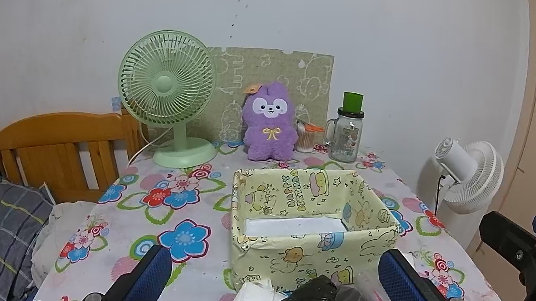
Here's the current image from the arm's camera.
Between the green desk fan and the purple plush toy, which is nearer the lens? green desk fan
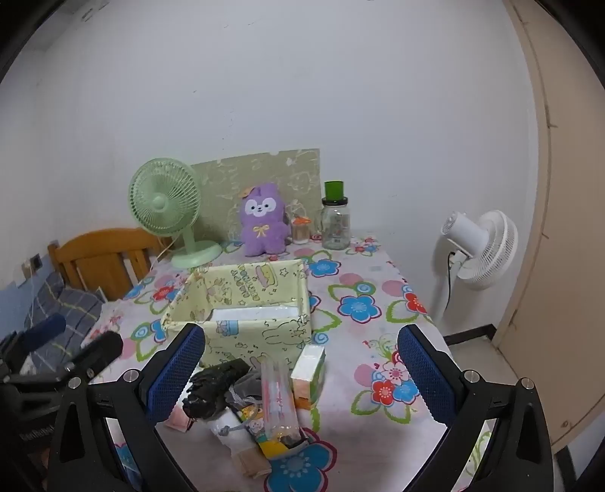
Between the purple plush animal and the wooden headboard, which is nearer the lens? purple plush animal
